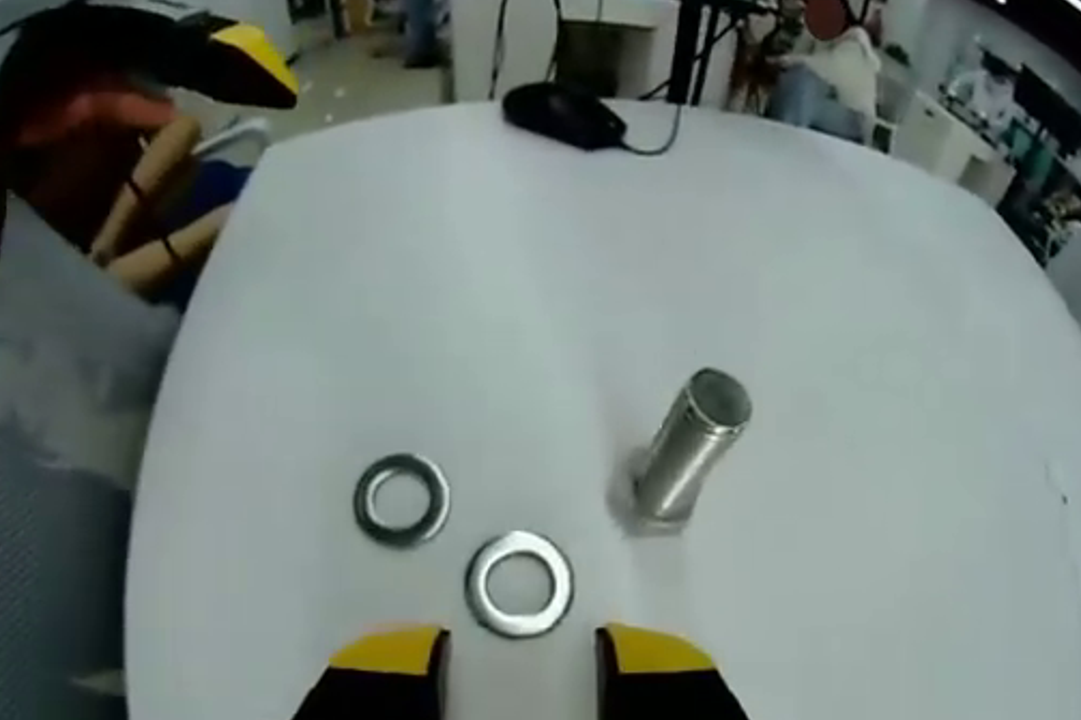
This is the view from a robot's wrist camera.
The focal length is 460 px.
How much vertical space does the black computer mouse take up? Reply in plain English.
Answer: Its top is 3.3 centimeters up.
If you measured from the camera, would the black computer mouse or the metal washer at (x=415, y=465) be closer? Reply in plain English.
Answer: I'd say the metal washer.
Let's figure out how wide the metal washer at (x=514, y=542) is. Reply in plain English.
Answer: I'd say 3.5 centimeters.
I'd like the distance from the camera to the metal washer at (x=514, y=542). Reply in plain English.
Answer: That's 15.3 centimeters.
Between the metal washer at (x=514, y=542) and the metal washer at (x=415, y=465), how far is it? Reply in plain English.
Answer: My estimate is 4.7 centimeters.
